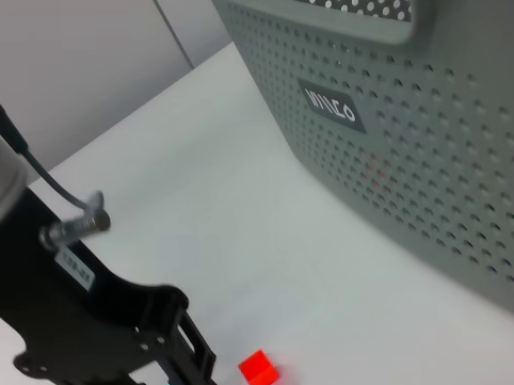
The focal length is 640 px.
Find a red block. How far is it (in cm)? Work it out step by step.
Position in the image: (259, 372)
Endpoints: (247, 379), (270, 363)
Apparent span = sqrt((270 - 247)**2 + (379 - 363)**2) = 28 px
Physical span ~ 1.5 cm
Depth = focal length * physical span / apparent span = 640 * 1.5 / 28 = 34.3 cm
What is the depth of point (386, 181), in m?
0.311
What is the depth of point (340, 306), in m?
0.353
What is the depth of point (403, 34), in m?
0.213
